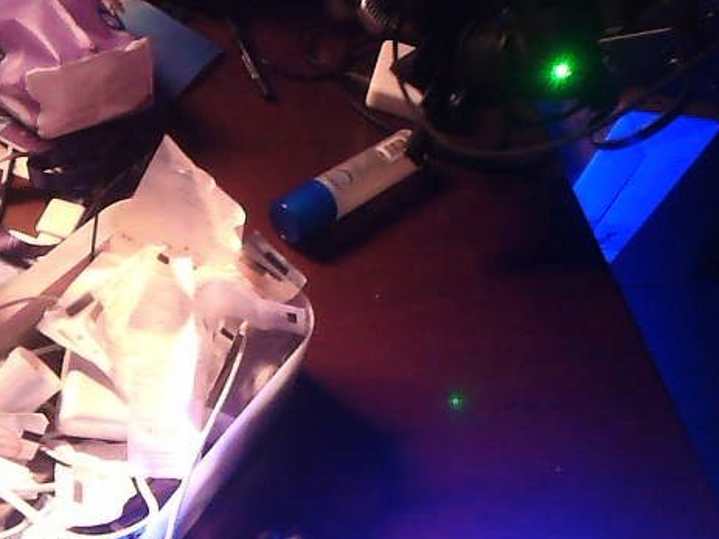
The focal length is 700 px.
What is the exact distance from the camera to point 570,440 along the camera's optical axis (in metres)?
0.499

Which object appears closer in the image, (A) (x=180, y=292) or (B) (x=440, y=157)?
(A) (x=180, y=292)

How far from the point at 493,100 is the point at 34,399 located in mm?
349

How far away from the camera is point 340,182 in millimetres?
550

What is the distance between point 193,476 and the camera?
0.350 m

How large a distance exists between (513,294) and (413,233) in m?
0.094

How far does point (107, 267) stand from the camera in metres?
0.420

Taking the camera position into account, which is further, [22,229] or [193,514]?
[22,229]

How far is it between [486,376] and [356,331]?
100 mm

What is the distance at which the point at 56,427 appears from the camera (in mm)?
377

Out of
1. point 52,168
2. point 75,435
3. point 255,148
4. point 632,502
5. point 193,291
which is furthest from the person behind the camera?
point 255,148

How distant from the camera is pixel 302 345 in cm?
40.3

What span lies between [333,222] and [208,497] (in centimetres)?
23.3

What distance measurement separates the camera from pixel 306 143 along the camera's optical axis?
616 mm

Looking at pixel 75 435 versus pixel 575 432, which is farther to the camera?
pixel 575 432

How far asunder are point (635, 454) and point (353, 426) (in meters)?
0.204

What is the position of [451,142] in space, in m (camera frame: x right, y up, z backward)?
(0.085, 0.119, -0.657)

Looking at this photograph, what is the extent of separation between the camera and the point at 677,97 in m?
0.402

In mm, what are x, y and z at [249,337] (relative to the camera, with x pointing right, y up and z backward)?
(-67, -41, -425)

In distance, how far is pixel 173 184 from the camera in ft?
1.359

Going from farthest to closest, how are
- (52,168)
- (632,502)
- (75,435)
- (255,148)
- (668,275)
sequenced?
(668,275)
(255,148)
(52,168)
(632,502)
(75,435)

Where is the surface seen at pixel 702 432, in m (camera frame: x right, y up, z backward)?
(0.674, -0.321, -1.402)

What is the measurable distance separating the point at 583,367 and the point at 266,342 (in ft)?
0.838
